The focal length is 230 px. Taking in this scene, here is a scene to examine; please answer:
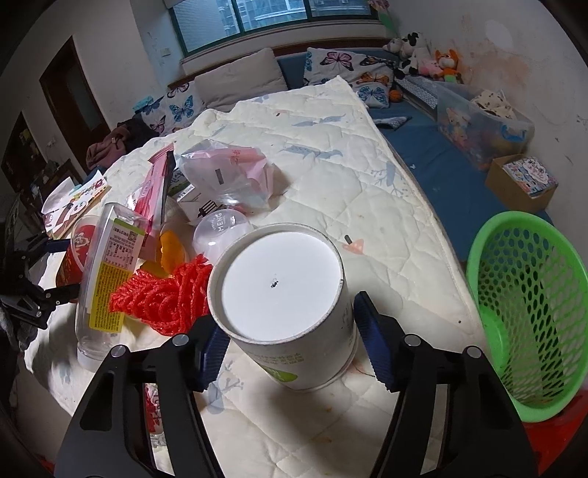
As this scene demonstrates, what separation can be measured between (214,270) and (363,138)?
289 millimetres

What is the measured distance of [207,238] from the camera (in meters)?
0.189

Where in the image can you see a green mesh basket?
(526,316)

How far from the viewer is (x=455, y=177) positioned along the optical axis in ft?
2.075

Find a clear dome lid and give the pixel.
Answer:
(221, 232)

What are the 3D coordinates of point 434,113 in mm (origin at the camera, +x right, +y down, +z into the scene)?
(714, -642, 877)

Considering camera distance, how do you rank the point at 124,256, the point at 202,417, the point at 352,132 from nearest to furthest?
the point at 202,417 → the point at 124,256 → the point at 352,132

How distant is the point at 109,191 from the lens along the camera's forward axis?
41.1 centimetres

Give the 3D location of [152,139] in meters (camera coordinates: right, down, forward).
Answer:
(-0.444, -0.303, 0.550)

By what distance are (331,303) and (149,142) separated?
0.730 meters

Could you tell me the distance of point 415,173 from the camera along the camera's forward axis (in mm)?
685

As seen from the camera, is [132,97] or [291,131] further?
[132,97]

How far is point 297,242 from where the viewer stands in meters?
0.094

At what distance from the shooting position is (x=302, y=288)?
0.264 feet

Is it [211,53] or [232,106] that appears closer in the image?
[232,106]

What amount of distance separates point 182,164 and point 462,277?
0.263 meters

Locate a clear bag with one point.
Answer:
(228,177)

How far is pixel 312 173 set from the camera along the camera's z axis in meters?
0.257

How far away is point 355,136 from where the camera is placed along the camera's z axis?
0.981 ft

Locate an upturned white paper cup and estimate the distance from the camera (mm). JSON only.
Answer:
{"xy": [283, 294], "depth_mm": 80}
